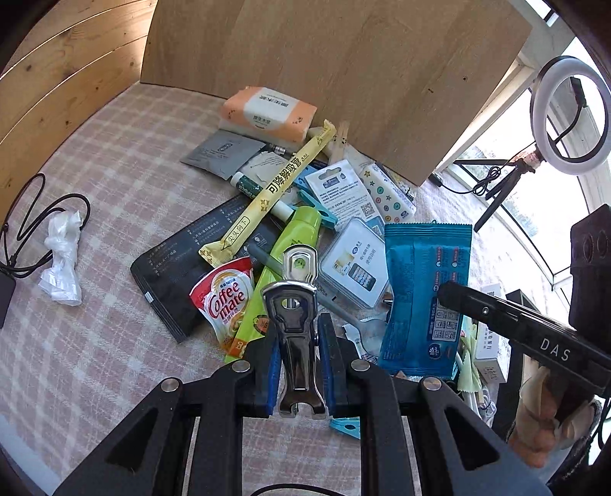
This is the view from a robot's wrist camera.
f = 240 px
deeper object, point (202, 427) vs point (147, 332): Point (147, 332)
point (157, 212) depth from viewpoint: 19.4 centimetres
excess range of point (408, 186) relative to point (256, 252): 16.4 centimetres
